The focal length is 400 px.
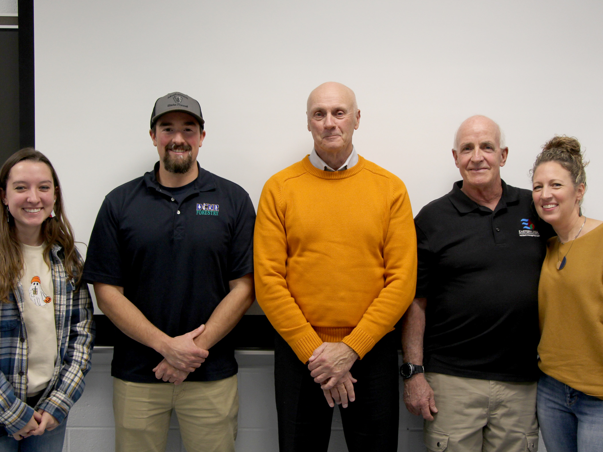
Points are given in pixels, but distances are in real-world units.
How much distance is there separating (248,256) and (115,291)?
1.78 feet

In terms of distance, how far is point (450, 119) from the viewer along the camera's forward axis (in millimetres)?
1907

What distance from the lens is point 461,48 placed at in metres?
1.90

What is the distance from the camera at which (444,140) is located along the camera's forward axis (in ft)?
6.26

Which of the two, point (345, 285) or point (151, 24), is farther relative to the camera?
point (151, 24)

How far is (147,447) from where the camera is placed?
165 centimetres

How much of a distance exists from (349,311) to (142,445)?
1.02 m

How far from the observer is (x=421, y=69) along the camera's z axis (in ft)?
6.23

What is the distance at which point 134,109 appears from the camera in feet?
6.24

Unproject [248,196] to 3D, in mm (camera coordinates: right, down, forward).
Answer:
(-234, -131, 1753)

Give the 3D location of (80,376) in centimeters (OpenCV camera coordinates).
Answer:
(-83, 56, 150)

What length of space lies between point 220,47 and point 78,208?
1024 millimetres

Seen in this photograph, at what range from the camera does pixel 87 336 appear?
1.55m

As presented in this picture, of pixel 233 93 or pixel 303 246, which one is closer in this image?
pixel 303 246

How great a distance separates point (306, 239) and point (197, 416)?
86 centimetres

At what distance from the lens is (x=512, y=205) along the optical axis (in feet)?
5.42

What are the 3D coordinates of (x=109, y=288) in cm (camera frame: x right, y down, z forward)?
(-76, 25, 159)

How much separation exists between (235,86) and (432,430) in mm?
1720

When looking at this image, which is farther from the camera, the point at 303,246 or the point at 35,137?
the point at 35,137

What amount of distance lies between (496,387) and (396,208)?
79 centimetres

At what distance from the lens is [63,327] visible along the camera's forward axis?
1.48 m
